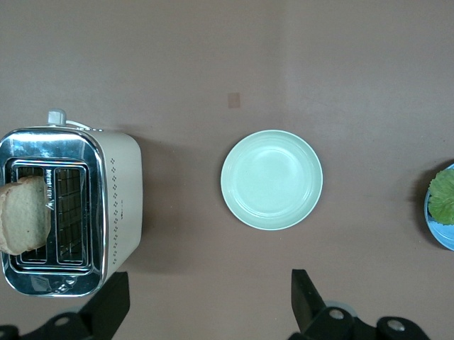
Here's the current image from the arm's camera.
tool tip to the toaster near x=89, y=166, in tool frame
left: 18.3 cm, up: 5.2 cm and forward: 21.7 cm
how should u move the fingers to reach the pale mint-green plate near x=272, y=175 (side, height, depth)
right: 9.5 cm, up: 2.4 cm and forward: 39.1 cm
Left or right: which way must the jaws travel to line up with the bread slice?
left
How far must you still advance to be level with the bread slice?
approximately 20.6 cm
